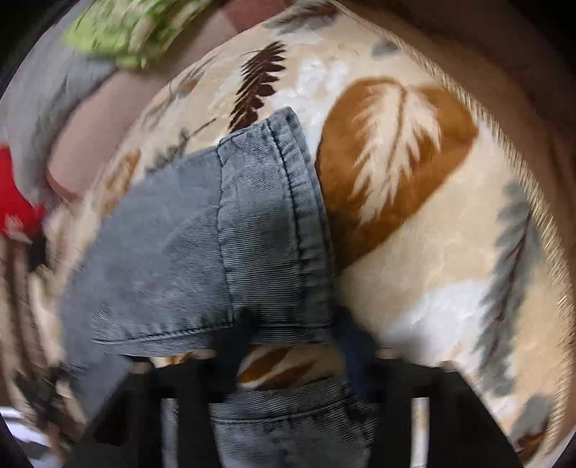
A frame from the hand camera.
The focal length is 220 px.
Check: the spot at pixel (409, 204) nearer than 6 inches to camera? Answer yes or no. yes
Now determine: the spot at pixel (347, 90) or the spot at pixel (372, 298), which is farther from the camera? spot at pixel (347, 90)
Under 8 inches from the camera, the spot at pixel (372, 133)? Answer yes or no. yes
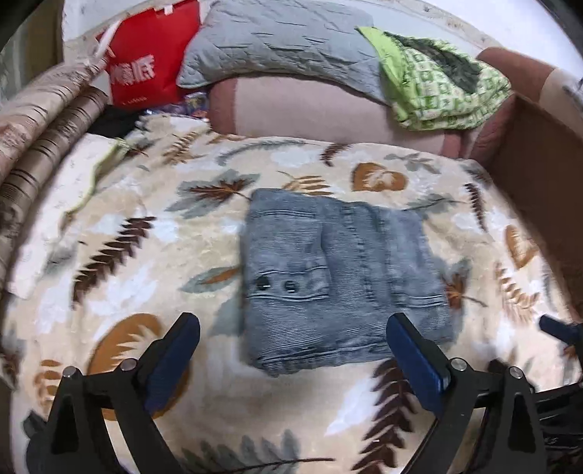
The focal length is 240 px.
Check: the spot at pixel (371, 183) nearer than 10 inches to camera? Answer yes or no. no
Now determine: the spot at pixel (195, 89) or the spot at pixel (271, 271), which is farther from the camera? spot at pixel (195, 89)
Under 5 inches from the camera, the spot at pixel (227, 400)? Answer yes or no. no
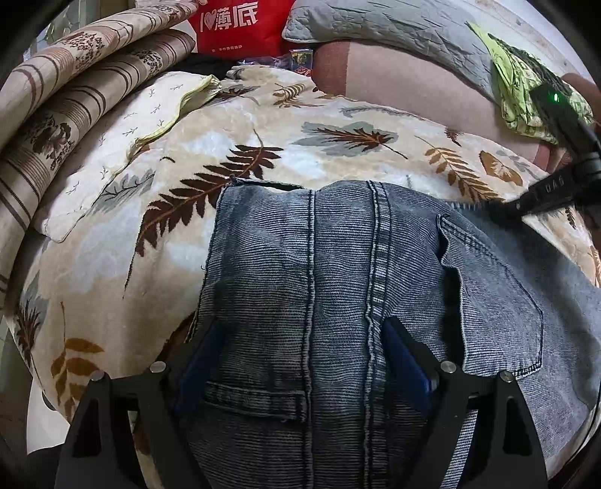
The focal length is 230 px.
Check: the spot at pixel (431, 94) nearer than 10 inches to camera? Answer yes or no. no
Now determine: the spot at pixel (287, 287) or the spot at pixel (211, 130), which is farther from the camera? spot at pixel (211, 130)
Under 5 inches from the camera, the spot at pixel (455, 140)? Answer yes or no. no
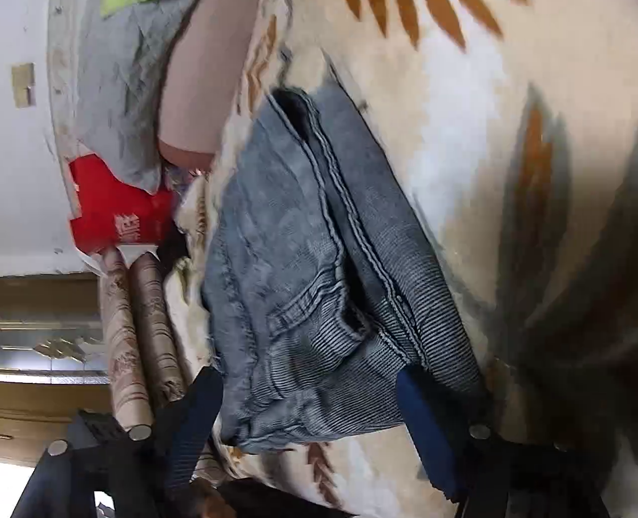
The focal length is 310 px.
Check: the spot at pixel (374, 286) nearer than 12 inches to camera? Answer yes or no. yes
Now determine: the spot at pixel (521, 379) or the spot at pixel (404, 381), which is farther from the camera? spot at pixel (404, 381)
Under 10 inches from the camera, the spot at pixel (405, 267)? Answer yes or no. yes
